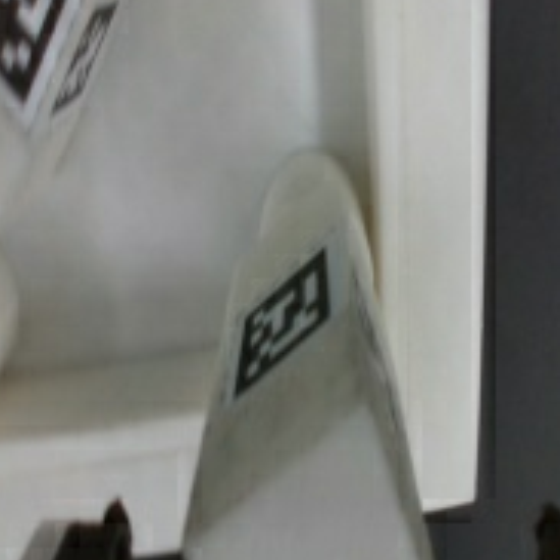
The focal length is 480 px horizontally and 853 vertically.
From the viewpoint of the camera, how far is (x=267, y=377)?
0.087 m

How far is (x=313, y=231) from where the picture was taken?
0.378ft

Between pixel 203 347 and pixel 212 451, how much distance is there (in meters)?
0.081

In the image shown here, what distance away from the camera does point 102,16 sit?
0.131m

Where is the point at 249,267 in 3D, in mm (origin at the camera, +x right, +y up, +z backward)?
(-8, 2, -130)

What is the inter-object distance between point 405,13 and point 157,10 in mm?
72

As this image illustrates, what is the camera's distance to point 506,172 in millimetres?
152

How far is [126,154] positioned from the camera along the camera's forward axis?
0.504 ft

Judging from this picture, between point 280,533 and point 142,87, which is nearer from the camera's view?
point 280,533

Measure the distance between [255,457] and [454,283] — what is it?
77mm

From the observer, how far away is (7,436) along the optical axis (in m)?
0.147

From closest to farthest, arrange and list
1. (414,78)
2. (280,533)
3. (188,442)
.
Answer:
(280,533), (414,78), (188,442)

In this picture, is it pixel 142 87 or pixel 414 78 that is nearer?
pixel 414 78

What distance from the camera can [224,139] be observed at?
151mm

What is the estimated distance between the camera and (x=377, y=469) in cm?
6.7

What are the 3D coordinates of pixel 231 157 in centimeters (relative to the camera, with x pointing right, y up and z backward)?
(-1.5, 2.1, -15.2)

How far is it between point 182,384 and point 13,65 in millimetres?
66

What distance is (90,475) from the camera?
147mm

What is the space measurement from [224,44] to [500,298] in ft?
0.335

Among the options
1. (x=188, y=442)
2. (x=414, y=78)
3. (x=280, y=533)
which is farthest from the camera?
(x=188, y=442)

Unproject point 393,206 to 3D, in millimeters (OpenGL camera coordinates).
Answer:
(30, 11, -126)

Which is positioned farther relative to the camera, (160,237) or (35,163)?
(160,237)
